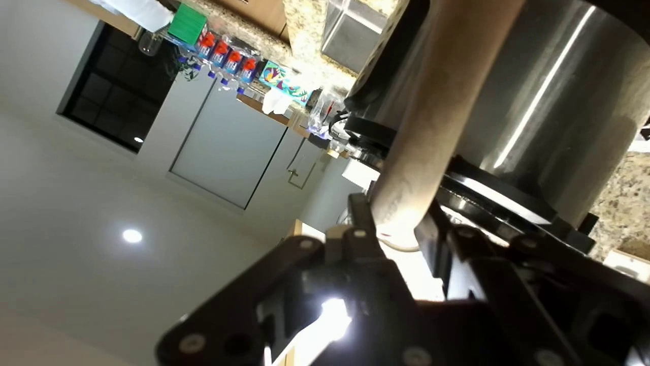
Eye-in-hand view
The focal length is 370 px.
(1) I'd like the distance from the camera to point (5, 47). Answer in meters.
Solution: 4.496
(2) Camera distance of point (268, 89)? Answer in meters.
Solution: 1.722
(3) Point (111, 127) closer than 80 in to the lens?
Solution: No.
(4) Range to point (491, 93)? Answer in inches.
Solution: 10.7
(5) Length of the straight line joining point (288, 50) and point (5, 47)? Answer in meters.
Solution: 5.094
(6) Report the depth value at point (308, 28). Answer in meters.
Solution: 0.821
